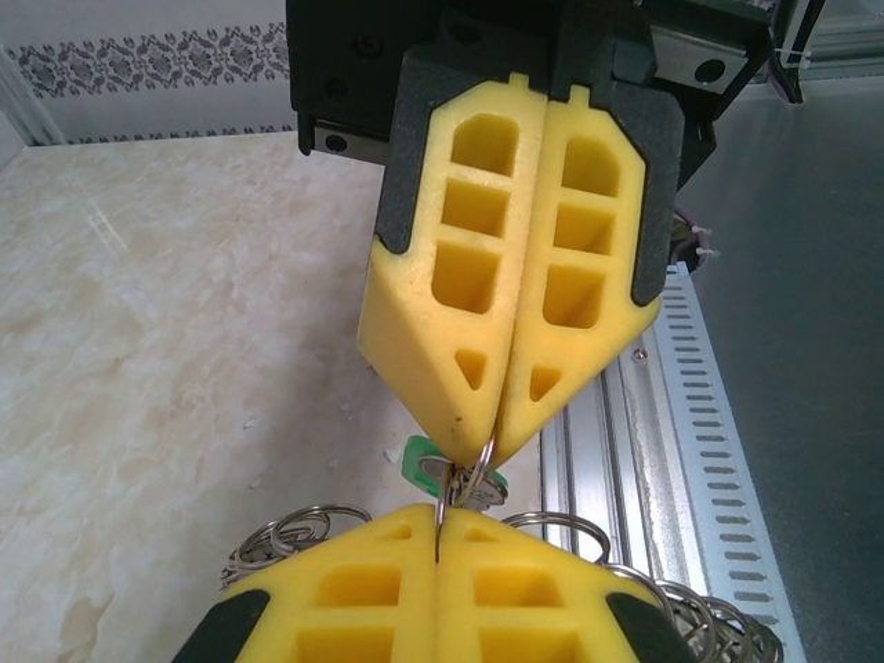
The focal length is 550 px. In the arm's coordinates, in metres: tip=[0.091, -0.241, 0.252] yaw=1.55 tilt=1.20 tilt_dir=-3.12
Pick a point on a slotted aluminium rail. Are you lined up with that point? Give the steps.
Slotted aluminium rail: pixel (663, 416)
Going straight down, the gripper lands: below the picture
Offset right in the picture ≈ 0.131 m
Offset up in the picture ≈ 0.175 m
Picture right, in the arm's axes = (cos(yaw), sin(yaw)) = (cos(1.55), sin(1.55)) = (0.021, 1.000)
Picture up, in the arm's axes = (-sin(yaw), cos(yaw)) = (-1.000, 0.021)
Move = offset right * picture right + offset up * picture up = 0.131 * (0.021, 1.000) + 0.175 * (-1.000, 0.021) = (-0.172, 0.135) m
Target = tip + move = (0.091, -0.241) + (-0.172, 0.135) = (-0.081, -0.106) m
Length of the move = sqrt((-0.172)^2 + 0.135^2) = 0.219 m
Lined up (within 0.02 m)? 0.219 >= 0.02, so no
